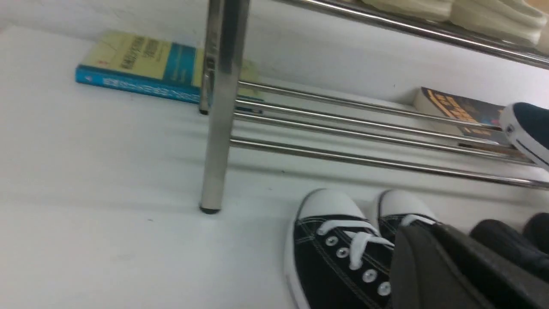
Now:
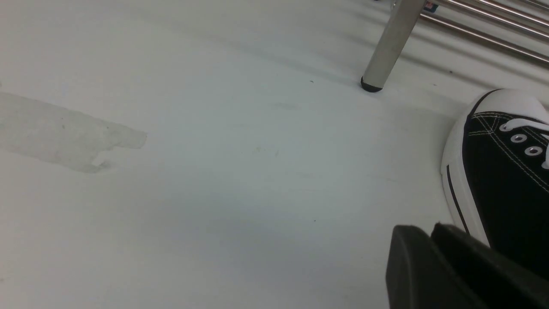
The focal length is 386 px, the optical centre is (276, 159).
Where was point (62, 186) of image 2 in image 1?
out of view
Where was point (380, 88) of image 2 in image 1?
[218, 209]
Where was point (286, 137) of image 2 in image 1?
[125, 295]
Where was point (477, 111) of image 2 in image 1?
[300, 218]
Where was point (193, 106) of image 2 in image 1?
[15, 290]
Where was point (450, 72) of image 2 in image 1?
[282, 172]
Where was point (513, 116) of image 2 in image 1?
[326, 219]
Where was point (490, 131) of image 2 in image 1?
[311, 236]
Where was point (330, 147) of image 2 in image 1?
[172, 291]
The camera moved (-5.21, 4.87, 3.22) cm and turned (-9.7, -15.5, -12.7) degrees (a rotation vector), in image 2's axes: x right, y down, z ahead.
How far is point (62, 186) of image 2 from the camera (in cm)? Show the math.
In image 1: out of view, so can't triangulate
Depth: about 22.4 cm
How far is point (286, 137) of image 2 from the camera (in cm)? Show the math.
In image 1: (125, 295)
Lens distortion: small
With the camera's turn undone = (125, 295) rotated by (9.7, 15.5, 12.7) degrees = (223, 197)
Shift in x = 223 - 286 = -63 px
Pixels from centre = 223 - 276 = -53 px
Depth = (focal length * move right - pixels from centre * move ahead) / shift = (386 * (-5.21) - (-53) * 3.22) / (-63) = (-2011.06 - (-170.66)) / (-63) = -1840.4 / (-63) = 29.2 cm
